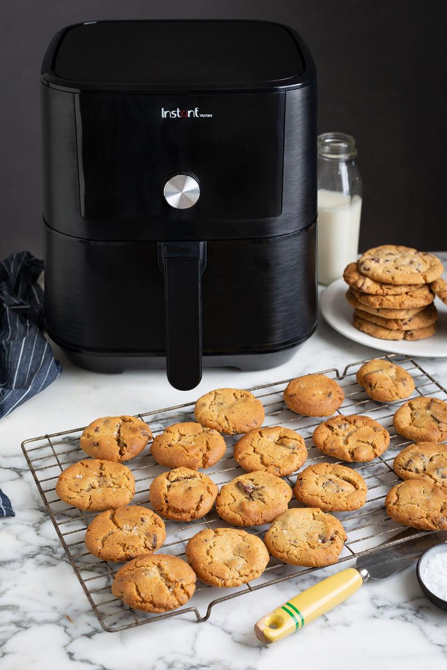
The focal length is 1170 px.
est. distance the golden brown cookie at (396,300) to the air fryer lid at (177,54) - 367 mm
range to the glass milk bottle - 1472 mm
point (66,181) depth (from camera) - 1195 mm
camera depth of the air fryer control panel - 1172 mm
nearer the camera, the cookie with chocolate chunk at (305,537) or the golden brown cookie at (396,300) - the cookie with chocolate chunk
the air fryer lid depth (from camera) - 1212 mm
